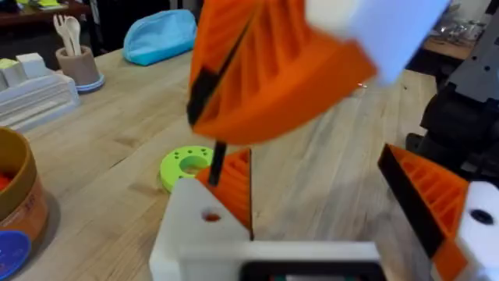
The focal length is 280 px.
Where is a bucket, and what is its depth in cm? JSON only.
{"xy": [23, 203], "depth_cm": 24.6}
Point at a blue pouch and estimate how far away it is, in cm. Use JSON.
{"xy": [160, 37], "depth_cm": 67.9}
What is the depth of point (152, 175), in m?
0.389
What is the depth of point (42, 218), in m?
0.281
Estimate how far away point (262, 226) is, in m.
0.342
